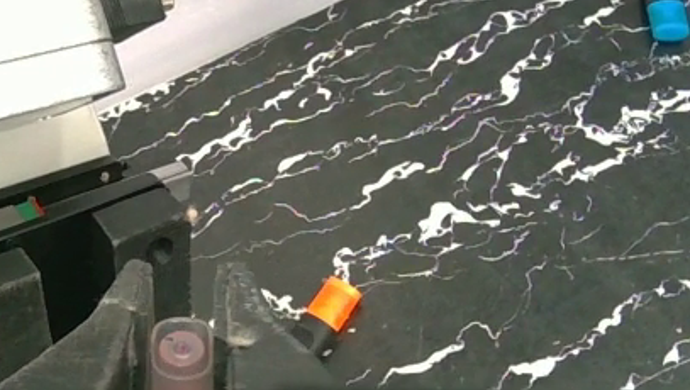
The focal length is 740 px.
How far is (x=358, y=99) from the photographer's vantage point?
0.635 meters

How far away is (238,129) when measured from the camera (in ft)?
2.064

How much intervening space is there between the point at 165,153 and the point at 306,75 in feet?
0.469

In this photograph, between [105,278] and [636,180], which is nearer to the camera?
[105,278]

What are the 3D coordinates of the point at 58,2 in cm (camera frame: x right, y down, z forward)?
(-5.1, -3.4, 12.4)

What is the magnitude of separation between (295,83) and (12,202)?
0.506 metres

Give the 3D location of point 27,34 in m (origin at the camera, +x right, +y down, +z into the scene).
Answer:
(-0.055, -0.028, 0.120)

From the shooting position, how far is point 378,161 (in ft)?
1.953

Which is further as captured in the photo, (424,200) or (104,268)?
(424,200)

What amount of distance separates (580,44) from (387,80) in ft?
0.522

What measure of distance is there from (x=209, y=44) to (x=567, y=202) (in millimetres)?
348

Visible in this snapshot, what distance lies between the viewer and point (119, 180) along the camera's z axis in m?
0.177

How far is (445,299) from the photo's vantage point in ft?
1.716

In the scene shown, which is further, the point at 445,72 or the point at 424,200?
the point at 445,72

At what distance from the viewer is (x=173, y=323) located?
10.7 cm

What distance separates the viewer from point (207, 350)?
0.102m

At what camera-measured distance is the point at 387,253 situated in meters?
0.547
